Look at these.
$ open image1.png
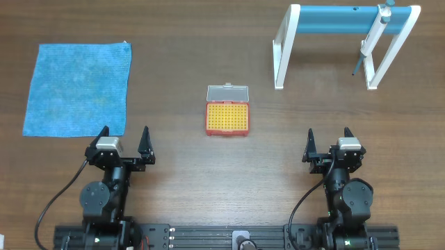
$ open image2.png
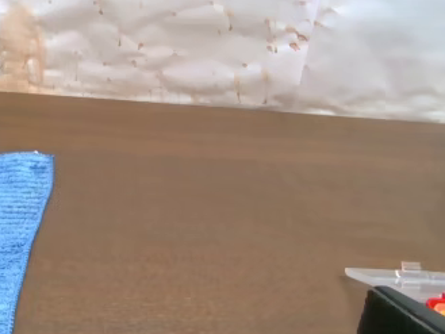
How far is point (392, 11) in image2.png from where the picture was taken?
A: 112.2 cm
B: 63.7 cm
B: 63.7 cm
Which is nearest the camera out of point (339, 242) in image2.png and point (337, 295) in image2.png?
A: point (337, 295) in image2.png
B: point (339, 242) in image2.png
A: point (337, 295) in image2.png
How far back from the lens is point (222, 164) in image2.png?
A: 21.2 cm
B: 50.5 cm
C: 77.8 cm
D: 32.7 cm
B: 50.5 cm
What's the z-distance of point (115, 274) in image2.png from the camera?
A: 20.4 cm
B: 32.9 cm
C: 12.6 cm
B: 32.9 cm
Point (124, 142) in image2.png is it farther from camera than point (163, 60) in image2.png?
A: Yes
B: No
B: No
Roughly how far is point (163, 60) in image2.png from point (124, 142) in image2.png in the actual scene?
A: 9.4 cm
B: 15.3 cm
B: 15.3 cm
